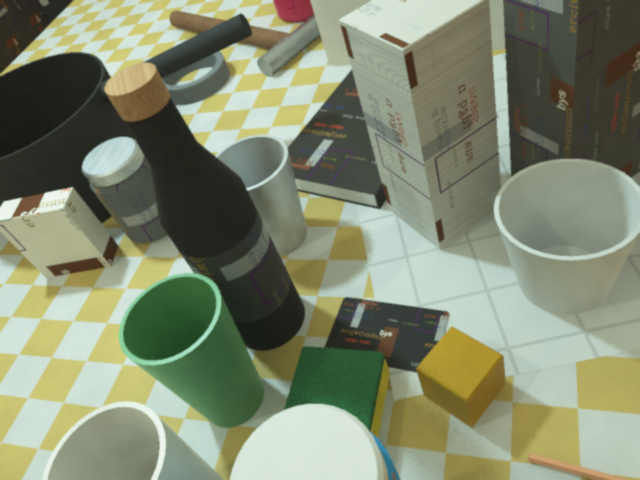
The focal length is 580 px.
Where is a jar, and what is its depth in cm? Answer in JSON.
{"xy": [125, 187], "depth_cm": 52.5}
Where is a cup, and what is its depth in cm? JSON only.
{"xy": [568, 226], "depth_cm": 42.8}
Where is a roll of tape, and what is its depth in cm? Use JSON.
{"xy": [201, 85], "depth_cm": 73.1}
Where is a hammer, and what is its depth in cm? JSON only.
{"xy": [260, 38], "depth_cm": 77.2}
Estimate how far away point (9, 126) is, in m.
0.702
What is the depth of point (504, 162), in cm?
52.2
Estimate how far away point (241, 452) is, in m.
0.239
